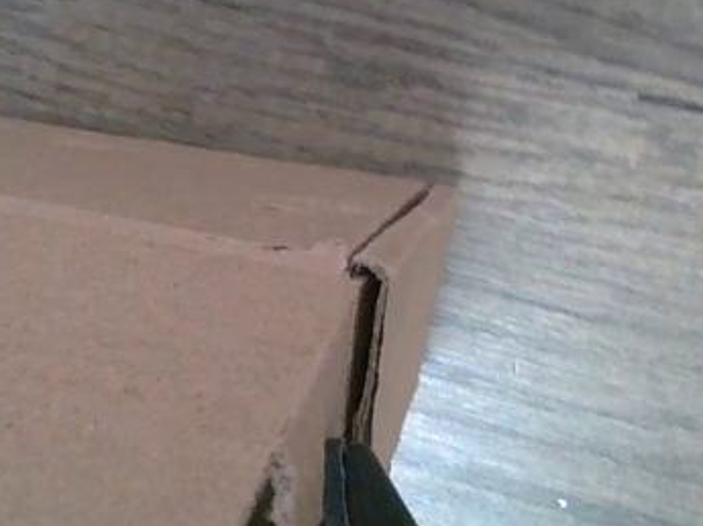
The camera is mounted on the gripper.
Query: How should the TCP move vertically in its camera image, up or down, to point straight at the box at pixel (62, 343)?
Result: Up.
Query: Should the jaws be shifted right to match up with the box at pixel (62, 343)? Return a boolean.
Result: False
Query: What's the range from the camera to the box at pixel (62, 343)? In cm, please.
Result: 8.4 centimetres.
